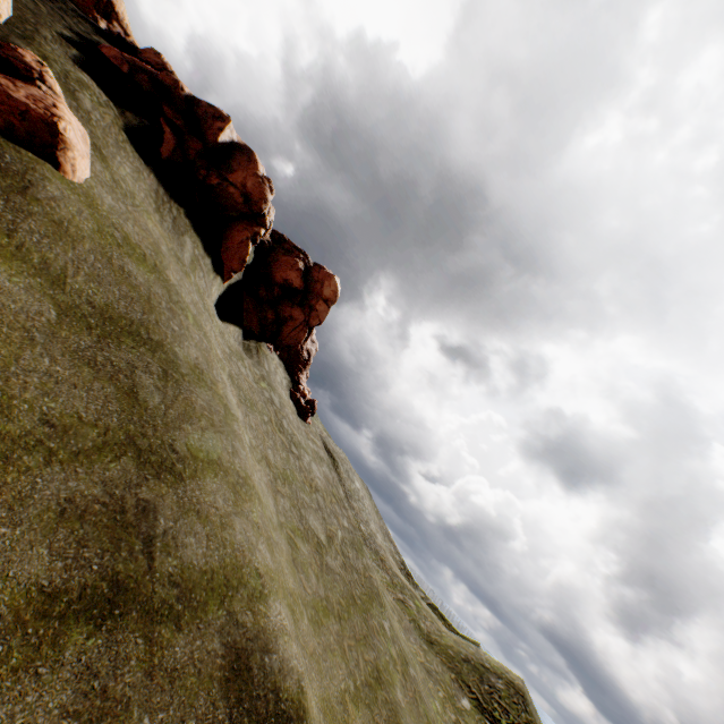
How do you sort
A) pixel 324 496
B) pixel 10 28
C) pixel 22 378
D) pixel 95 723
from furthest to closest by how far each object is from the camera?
pixel 324 496, pixel 10 28, pixel 22 378, pixel 95 723

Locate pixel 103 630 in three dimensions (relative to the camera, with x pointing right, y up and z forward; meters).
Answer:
(-4.59, -4.75, 6.42)

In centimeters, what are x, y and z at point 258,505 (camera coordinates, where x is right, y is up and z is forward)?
(-375, -518, 1307)

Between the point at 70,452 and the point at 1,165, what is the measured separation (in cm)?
679

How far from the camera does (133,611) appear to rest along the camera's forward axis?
693 cm

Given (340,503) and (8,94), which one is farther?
(340,503)

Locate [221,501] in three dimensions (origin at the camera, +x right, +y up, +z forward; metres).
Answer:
(-4.11, -4.04, 10.52)

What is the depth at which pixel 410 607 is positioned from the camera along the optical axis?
36.1 m

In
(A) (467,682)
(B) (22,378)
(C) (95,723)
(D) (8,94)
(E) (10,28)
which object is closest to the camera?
(C) (95,723)

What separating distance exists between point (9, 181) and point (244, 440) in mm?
10165

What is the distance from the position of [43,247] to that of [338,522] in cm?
2022

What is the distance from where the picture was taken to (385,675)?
17.6 metres

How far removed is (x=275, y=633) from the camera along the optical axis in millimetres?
9603

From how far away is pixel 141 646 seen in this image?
679cm

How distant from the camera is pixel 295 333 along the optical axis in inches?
1179

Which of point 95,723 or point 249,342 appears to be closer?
point 95,723

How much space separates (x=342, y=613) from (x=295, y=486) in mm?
6380

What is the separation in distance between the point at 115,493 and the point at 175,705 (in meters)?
4.18

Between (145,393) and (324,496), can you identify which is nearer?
(145,393)

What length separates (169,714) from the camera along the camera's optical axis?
21.9 ft

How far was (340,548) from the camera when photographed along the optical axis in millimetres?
21173

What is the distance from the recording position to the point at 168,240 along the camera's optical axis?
611 inches

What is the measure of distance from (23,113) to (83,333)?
5.68 metres
